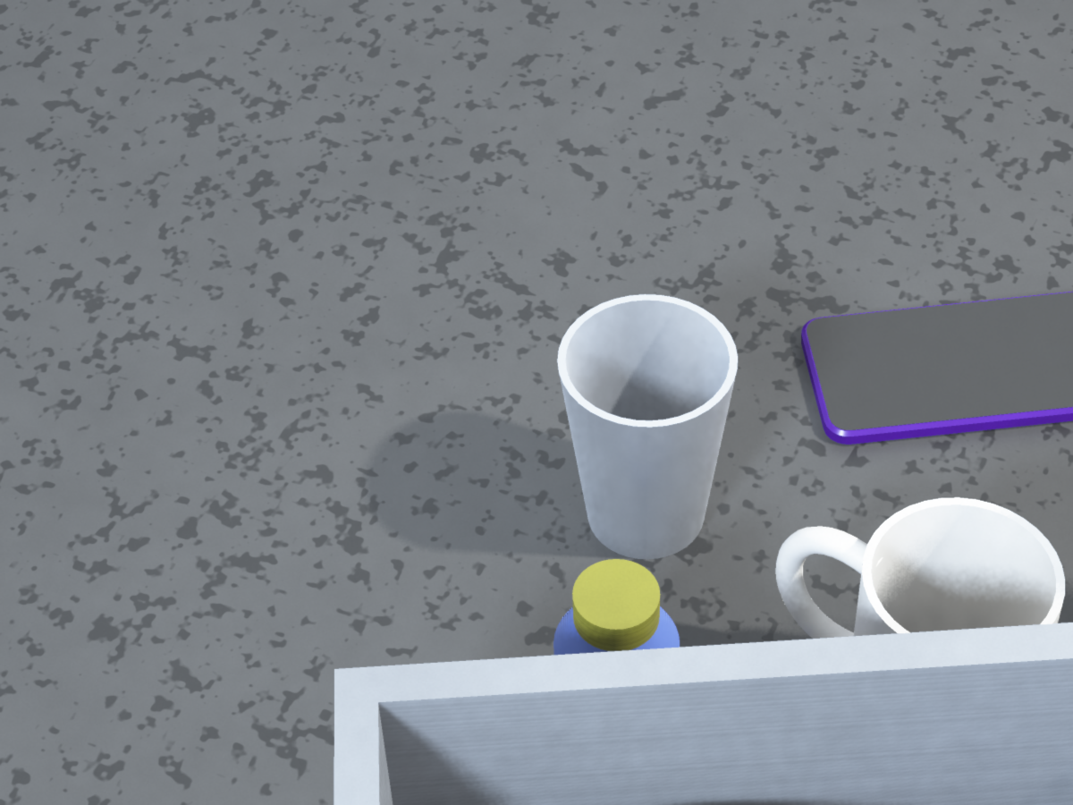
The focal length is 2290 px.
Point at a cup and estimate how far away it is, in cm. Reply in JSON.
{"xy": [646, 380], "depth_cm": 90.7}
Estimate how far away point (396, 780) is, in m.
0.761
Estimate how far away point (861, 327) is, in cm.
98.1
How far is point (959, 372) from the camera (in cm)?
96.2
